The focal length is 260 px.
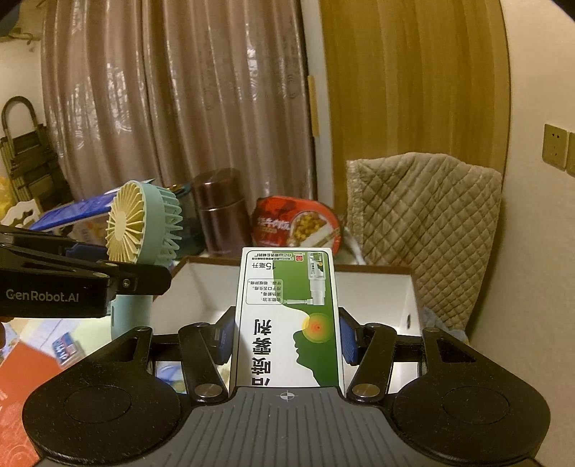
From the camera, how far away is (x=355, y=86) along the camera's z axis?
0.48 metres

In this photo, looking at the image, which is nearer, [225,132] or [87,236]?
[87,236]

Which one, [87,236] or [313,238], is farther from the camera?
[313,238]

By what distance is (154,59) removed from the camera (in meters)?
1.05

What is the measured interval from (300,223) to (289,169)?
1.02 metres

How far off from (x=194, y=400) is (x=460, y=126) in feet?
2.33

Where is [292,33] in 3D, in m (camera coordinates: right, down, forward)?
(0.032, -1.064, 1.020)

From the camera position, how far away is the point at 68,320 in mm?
447

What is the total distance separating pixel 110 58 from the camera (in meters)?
1.03

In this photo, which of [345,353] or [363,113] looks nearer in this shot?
[345,353]

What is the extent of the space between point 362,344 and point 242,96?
1.41 m

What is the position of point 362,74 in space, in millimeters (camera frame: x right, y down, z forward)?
(161, -369, 469)

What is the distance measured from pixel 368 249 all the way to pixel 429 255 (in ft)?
0.55

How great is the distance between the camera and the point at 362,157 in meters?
0.56

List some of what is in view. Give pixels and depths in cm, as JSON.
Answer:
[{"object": "green-and-white carton", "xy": [288, 316], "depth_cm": 12.1}, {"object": "open white box", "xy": [403, 287], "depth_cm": 33.9}]

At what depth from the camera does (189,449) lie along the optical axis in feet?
0.12

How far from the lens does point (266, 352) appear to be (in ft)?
0.36

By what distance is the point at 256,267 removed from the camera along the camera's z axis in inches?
5.39
